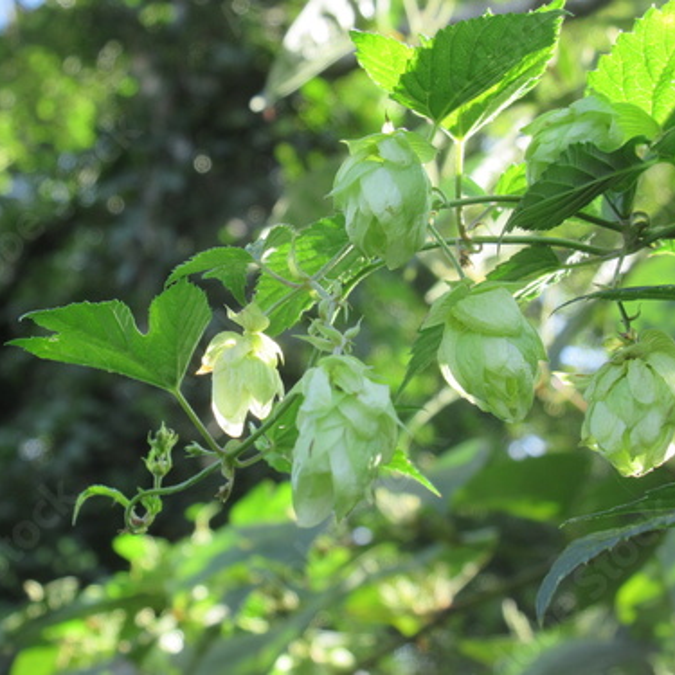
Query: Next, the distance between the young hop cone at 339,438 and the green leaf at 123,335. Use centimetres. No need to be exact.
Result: 7 centimetres
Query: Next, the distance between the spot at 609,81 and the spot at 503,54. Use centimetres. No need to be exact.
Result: 3 centimetres
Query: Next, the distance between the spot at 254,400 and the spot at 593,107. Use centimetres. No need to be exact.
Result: 10 centimetres
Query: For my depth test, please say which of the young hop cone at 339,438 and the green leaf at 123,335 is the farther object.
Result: the green leaf
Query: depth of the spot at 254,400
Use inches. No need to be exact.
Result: 13 inches
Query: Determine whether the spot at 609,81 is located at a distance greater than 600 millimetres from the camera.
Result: no
